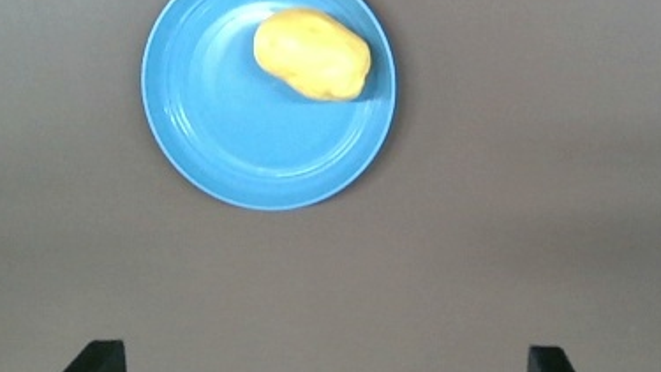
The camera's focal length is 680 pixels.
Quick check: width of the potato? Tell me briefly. Best guess: 59 mm.
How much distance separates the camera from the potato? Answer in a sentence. It's 502 mm away.
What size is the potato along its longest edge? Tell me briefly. Maybe 90 mm.
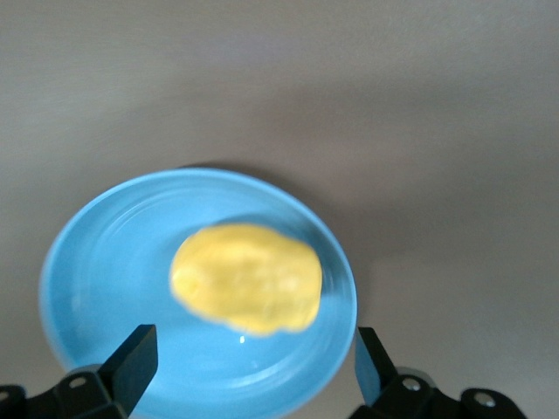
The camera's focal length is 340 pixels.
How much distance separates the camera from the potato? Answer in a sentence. It's 183 mm away.
